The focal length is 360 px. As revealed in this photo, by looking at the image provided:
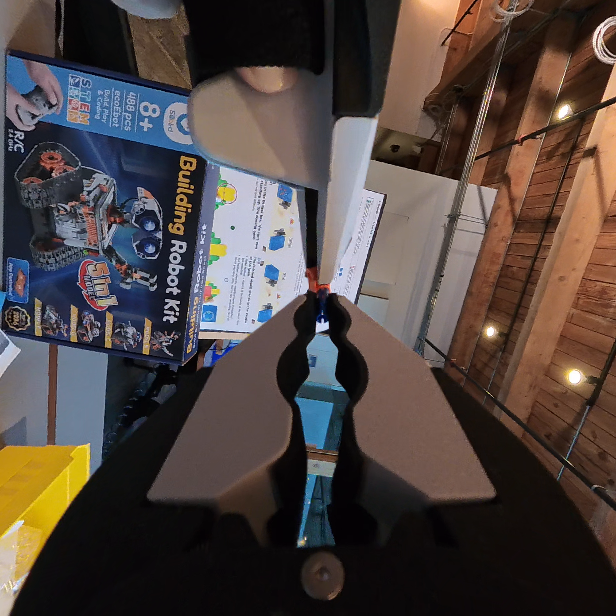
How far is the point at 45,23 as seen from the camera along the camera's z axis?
1.547 ft

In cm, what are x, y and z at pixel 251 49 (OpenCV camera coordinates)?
(-1.5, -7.0, 10.4)

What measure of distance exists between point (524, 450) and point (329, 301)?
0.077 meters

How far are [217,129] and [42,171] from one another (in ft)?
1.410

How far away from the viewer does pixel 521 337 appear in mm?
3127

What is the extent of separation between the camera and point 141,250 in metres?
0.449

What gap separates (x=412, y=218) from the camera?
472.0 centimetres

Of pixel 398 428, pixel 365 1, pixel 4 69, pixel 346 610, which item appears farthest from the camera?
pixel 4 69

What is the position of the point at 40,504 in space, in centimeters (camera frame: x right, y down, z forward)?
(-39.0, 29.2, 53.3)

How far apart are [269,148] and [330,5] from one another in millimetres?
42

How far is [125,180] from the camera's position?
0.437 m

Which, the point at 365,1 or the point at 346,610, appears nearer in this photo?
the point at 346,610

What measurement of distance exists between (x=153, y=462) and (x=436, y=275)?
480.1 centimetres

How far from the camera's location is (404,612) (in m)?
0.044

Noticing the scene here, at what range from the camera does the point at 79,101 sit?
0.427m

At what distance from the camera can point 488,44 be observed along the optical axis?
14.770 ft

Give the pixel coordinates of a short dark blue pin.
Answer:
[321, 303]
